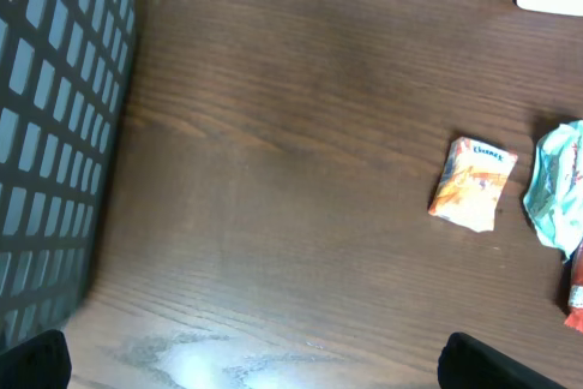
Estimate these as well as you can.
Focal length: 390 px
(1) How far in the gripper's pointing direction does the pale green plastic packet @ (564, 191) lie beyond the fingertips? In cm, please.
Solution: 23.3 centimeters
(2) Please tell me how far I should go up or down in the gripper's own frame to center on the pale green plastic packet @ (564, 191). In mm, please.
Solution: down 52 millimeters
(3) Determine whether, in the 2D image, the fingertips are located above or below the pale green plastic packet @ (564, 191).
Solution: below
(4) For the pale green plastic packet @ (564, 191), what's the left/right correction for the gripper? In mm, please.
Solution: right 266 millimeters
